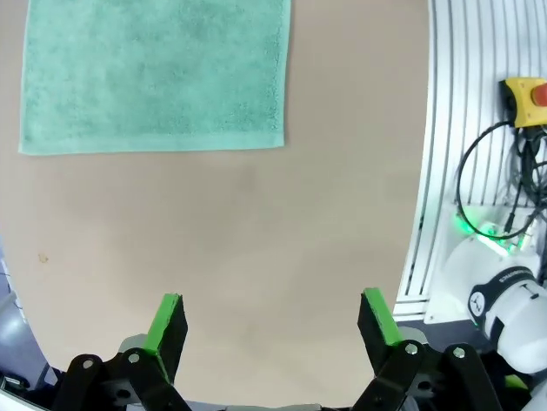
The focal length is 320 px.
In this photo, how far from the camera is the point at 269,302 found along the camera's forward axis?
0.377 m

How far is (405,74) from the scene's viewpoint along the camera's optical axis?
0.946 ft

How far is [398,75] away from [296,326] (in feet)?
1.056

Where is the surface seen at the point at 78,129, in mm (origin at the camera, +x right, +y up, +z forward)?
(-228, 90, 314)

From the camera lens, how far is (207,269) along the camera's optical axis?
364 millimetres

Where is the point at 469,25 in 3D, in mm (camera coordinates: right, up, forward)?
(315, 292, 380)

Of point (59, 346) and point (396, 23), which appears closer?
point (396, 23)

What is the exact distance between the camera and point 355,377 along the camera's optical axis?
41.8cm

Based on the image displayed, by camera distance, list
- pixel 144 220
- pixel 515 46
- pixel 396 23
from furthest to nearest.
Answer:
1. pixel 515 46
2. pixel 144 220
3. pixel 396 23

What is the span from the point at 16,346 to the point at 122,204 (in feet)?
8.552

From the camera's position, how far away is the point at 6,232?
0.362m

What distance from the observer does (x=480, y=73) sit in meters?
0.405

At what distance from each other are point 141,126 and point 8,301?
1.935m

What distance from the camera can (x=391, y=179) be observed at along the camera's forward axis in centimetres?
32.4

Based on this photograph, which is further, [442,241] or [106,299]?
[442,241]

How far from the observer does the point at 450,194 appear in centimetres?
46.9

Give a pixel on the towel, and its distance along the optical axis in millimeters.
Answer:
(155, 70), 294 millimeters

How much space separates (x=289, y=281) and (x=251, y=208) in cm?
10.0
